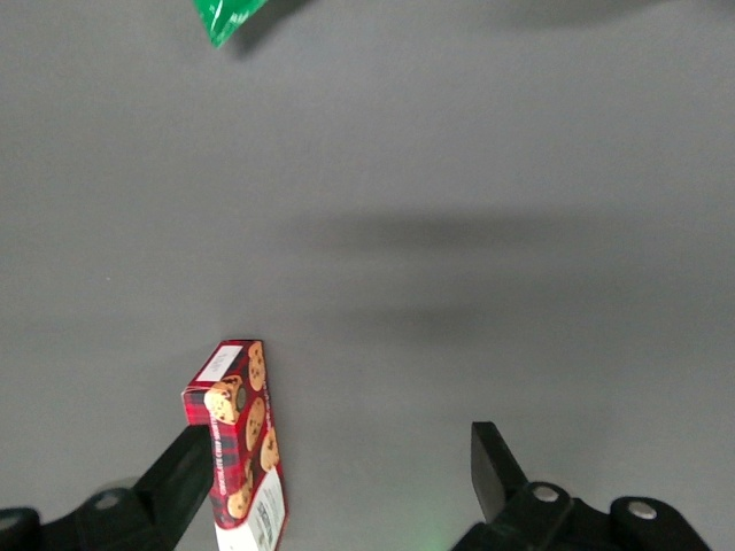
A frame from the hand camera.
Operator: If I drew a straight line from the spot at 75,295 to the spot at 611,46, how long would it be?
(A) 34 centimeters
(B) 52 centimeters
Robot: (B) 52 centimeters
Operator: how far the spot at 216,476 from the spot at 405,307
(A) 14 centimeters
(B) 22 centimeters
Robot: (B) 22 centimeters
Operator: If you measured from the camera, how much farther would the spot at 593,444 be than the spot at 611,46?
(A) 110 centimeters
(B) 57 centimeters
(C) 15 centimeters
(D) 29 centimeters
Robot: (C) 15 centimeters
Operator: Can you tell how far the spot at 75,295 is from the camera?
(A) 43 centimeters
(B) 26 centimeters
Robot: (A) 43 centimeters
Operator: Estimate the camera's range to the spot at 405,307.
(A) 71 centimeters
(B) 26 centimeters
(C) 117 centimeters
(D) 43 centimeters
Robot: (D) 43 centimeters
Operator: Under 20 centimeters from the camera, the spot at 470,310?
(A) No
(B) Yes
Robot: (A) No
Operator: How much distance separates the camera from the spot at 656,204?
(A) 18 centimeters
(B) 27 centimeters
(C) 39 centimeters
(D) 58 centimeters
Robot: (C) 39 centimeters
